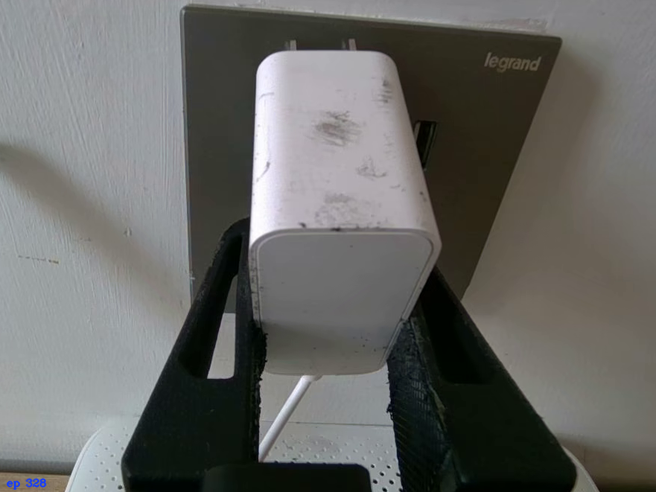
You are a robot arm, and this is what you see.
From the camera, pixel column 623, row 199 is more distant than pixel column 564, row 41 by 0.029 m.
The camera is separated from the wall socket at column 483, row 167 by 0.133 m.
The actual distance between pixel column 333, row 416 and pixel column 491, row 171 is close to 0.132 m.
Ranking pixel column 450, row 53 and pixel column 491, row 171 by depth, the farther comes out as pixel column 491, row 171.
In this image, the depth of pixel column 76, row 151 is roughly 0.129 m.
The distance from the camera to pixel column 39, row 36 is 0.111 m.
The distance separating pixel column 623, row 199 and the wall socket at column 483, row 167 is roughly 0.052 m.
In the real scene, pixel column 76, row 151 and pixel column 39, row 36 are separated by 0.030 m, point to point.
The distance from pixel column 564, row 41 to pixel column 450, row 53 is 0.032 m.
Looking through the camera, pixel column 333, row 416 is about 0.216 m away.
